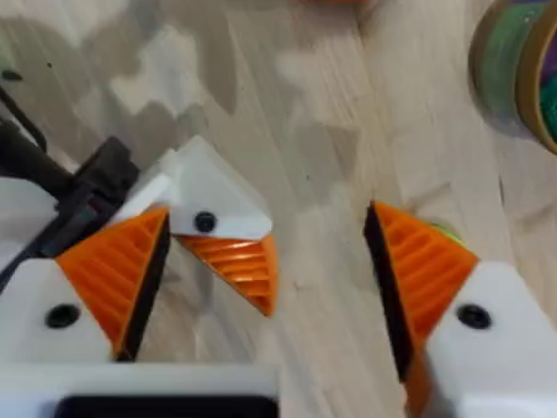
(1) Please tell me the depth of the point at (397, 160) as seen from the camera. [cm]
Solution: 40.1
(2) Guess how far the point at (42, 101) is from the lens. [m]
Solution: 0.344
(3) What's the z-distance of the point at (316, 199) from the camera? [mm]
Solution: 406
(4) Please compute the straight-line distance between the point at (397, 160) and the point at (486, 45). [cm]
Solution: 11.2
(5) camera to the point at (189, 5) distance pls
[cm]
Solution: 33.1
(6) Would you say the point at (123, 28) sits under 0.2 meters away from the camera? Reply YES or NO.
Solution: NO
